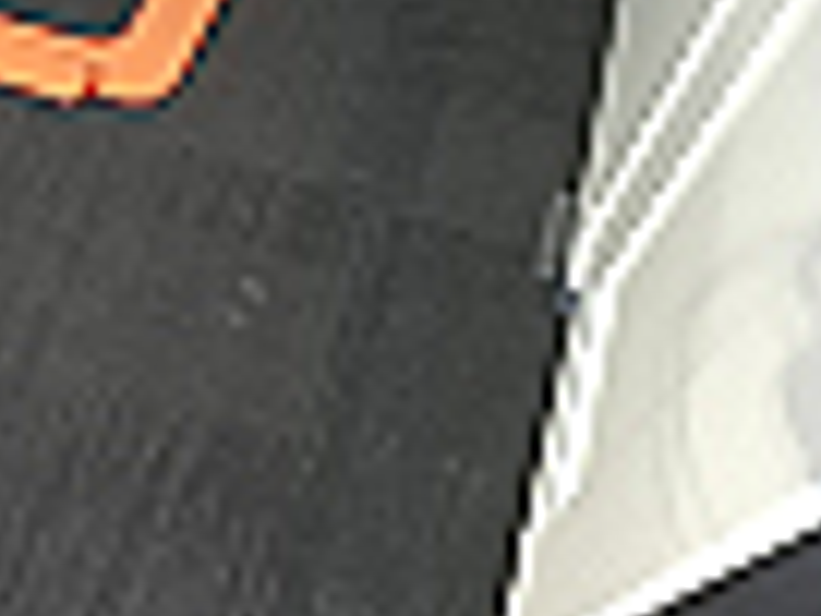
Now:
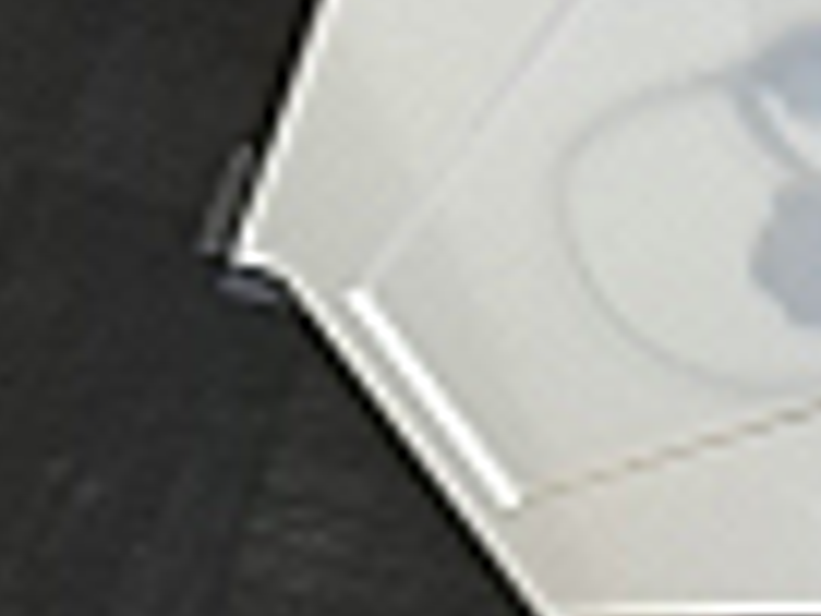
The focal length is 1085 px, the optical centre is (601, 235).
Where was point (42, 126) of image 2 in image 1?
[402, 184]
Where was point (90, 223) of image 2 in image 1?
[450, 260]
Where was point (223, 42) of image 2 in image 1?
[532, 107]
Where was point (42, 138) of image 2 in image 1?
[404, 193]
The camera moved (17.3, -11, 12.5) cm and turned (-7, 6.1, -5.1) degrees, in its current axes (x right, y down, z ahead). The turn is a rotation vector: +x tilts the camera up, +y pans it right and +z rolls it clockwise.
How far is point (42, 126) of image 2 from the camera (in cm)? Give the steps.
Same point in image 1: (402, 184)
Lens distortion: small
Corrected for the turn = (402, 184) rotated by (7, -6.1, 5.1) degrees = (288, 23)
Disparity in x = 288 - 42 = 246 px
Pixels from centre = 288 - 601 = -313 px
Depth = (focal length × move right - pixels from centre × move ahead) / disparity = (1085 × 17.3 - (-313) × 12.5) / 246 = (18770.5 - (-3912.5)) / 246 = 22683 / 246 = 92.2 cm
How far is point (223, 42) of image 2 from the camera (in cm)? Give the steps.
Same point in image 1: (532, 107)
Lens distortion: small
Corrected for the turn = (532, 107) rotated by (7, -6.1, 5.1) degrees = (430, -44)
Disparity in x = 430 - 223 = 207 px
Pixels from centre = 430 - 601 = -171 px
Depth = (focal length × move right - pixels from centre × move ahead) / disparity = (1085 × 17.3 - (-171) × 12.5) / 207 = (18770.5 - (-2137.5)) / 207 = 20908 / 207 = 101.0 cm
